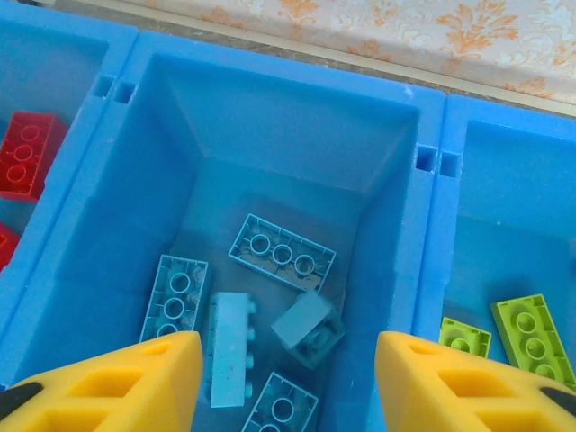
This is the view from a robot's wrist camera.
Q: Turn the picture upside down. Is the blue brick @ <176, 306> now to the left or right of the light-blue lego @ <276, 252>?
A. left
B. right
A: B
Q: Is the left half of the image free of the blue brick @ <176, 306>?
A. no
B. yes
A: A
